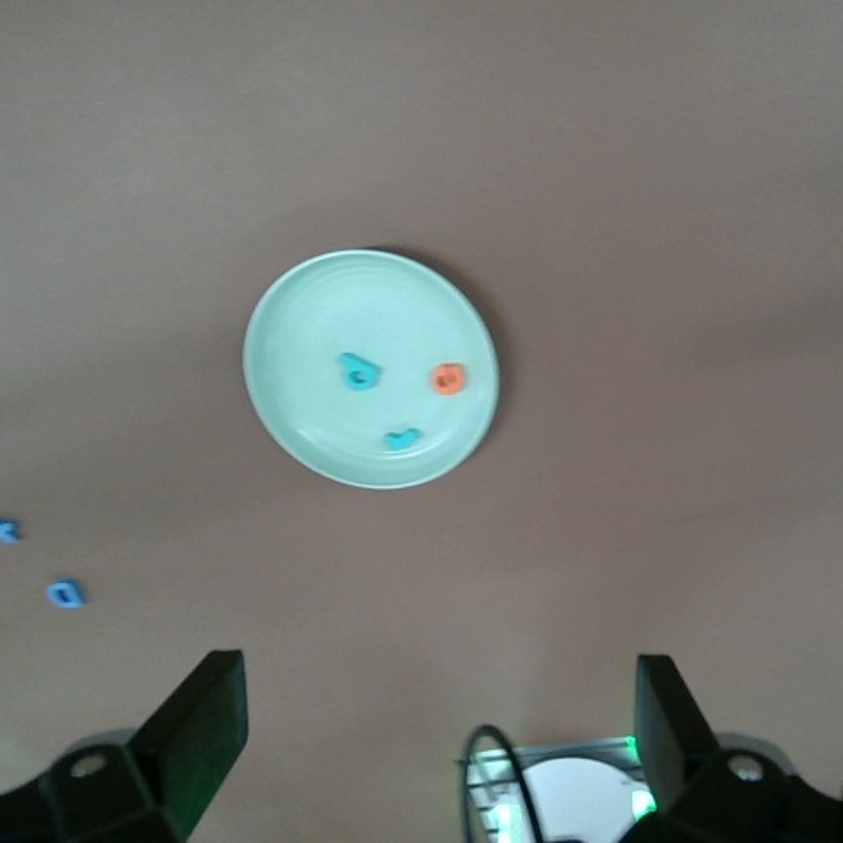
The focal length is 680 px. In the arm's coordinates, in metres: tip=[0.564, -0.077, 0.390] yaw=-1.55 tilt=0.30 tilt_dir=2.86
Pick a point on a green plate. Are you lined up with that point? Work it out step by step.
Green plate: pixel (317, 325)
Spot straight below the gripper: (519, 302)
Gap right in the picture ≈ -0.159 m
Gap up in the picture ≈ -0.019 m
Picture right, in the arm's axes = (cos(yaw), sin(yaw)) = (cos(-1.55), sin(-1.55)) = (0.021, -1.000)
Picture up, in the arm's axes = (-sin(yaw), cos(yaw)) = (1.000, 0.021)
Move = gap right · picture right + gap up · picture up = -0.159 · (0.021, -1.000) + (-0.019) · (1.000, 0.021) = (-0.022, 0.159) m
Target = tip + move = (0.564, -0.077) + (-0.022, 0.159) = (0.542, 0.082) m
Length of the move = √((-0.022)² + 0.159²) = 0.161 m
Lined up (within 0.02 m)? 0.161 ≥ 0.02, so no
